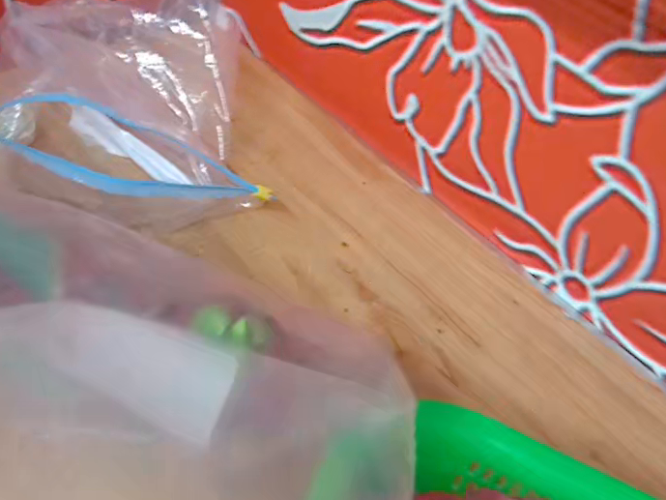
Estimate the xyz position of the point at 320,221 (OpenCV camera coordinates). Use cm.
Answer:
(-1.4, -2.3, 55.6)

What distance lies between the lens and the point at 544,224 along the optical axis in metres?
0.583

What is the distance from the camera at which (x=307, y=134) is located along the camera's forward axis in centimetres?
63.6

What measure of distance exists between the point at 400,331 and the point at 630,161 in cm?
21.5

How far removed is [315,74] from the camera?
701 millimetres

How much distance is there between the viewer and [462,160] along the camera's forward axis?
61.6 centimetres

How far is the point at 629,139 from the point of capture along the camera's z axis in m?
0.517

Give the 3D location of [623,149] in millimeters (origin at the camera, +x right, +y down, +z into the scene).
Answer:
(221, -72, 522)

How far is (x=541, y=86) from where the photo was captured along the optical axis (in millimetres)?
546

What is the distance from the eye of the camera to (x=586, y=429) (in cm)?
48.6

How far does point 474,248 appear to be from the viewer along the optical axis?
58.9cm

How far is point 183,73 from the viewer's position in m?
0.533

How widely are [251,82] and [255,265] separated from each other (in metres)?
0.248

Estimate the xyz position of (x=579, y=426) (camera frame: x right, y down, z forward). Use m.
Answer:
(0.174, 0.118, 0.484)

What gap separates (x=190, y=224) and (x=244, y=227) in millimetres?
43
